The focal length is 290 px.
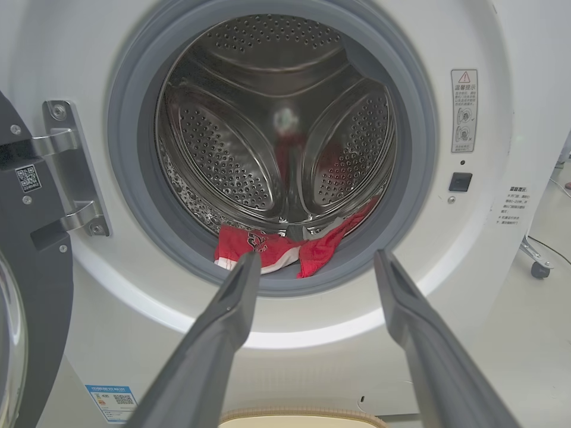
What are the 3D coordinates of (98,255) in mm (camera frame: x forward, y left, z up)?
(355, 219, -50)

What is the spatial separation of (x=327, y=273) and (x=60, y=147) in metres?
0.317

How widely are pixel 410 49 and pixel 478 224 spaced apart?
0.212 meters

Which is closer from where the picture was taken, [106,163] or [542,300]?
[106,163]

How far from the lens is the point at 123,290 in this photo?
0.364 m

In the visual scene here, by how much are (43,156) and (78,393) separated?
400mm

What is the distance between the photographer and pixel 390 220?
34.0cm

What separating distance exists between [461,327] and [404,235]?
0.178 m

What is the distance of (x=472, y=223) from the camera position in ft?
1.076

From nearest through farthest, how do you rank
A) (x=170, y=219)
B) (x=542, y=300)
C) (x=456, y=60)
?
(x=456, y=60)
(x=170, y=219)
(x=542, y=300)

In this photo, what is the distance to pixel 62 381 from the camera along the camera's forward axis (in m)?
0.469

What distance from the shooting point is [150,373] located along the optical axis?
407 mm

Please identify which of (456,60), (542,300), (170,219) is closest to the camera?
(456,60)

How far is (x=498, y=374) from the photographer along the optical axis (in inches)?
24.87

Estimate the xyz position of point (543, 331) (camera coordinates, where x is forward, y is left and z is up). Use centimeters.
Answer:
(78.7, -79.4, -36.2)

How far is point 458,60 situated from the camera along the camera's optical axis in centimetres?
25.2

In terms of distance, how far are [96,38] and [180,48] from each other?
67 mm

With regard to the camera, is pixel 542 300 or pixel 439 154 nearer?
pixel 439 154

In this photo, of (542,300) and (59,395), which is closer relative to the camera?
(59,395)

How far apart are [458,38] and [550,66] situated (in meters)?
0.089

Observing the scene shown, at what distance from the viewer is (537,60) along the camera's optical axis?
0.233 m

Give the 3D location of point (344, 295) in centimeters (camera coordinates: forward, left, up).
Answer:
(38.9, -8.1, -11.3)

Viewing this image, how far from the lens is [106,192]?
32.6cm
